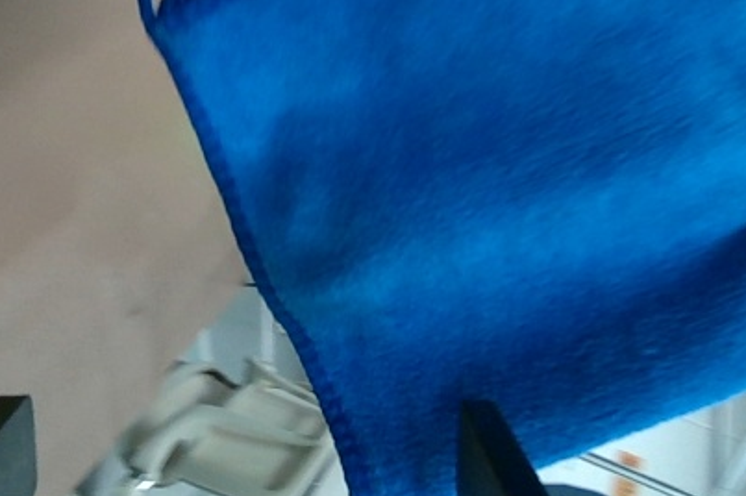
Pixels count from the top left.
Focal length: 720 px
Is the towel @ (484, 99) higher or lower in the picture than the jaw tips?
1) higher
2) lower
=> 1
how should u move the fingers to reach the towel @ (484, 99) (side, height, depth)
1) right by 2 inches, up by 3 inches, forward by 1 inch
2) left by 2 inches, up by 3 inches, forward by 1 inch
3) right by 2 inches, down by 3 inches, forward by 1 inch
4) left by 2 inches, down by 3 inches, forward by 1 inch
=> 1
